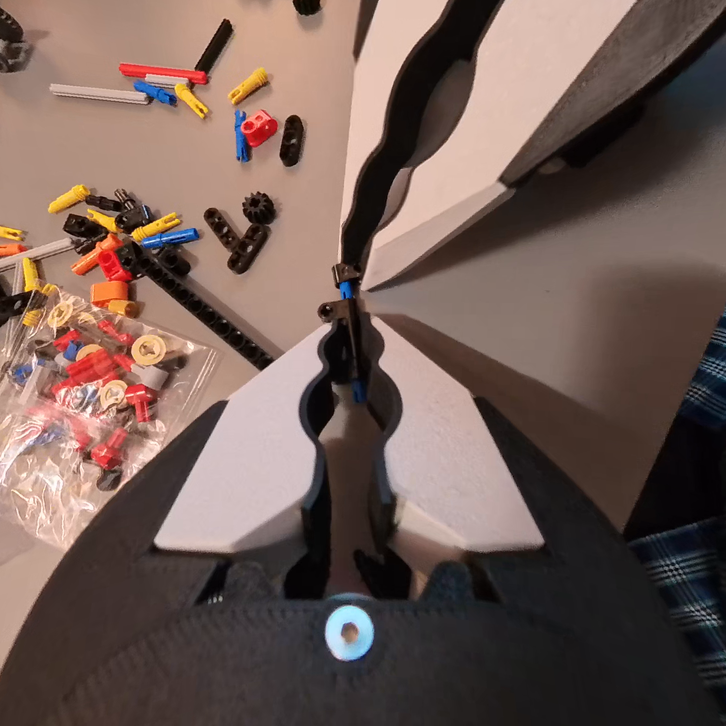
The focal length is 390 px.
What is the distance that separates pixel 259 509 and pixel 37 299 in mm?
165

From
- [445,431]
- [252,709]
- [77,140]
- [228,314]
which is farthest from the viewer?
[77,140]

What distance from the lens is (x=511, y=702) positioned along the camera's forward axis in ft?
0.14

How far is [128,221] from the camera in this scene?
0.548 feet

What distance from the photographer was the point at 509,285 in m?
0.15

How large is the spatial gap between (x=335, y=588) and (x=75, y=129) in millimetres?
244

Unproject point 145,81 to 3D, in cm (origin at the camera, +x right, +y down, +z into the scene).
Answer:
(-10.7, -13.9, 18.8)

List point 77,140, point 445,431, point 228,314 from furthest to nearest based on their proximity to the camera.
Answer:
point 77,140
point 228,314
point 445,431

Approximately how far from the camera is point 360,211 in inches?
5.33

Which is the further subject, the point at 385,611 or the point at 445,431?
the point at 445,431

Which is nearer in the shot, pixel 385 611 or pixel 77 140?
pixel 385 611

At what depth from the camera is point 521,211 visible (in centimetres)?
15.7

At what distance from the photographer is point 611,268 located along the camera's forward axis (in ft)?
0.49

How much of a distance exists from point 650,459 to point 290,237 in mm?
158

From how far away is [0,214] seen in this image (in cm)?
18.5

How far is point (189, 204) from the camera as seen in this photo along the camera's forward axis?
175 mm

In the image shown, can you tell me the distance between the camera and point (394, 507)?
7.0cm

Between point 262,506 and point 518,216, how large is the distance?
5.72 inches

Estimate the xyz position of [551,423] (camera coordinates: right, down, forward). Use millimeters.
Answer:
(66, 21, 139)

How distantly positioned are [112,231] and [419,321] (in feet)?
0.47

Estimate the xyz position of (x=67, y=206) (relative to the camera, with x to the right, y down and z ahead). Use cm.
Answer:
(-13.9, -7.4, 17.9)

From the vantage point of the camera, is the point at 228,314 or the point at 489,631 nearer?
the point at 489,631

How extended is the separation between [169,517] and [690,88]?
0.23 metres
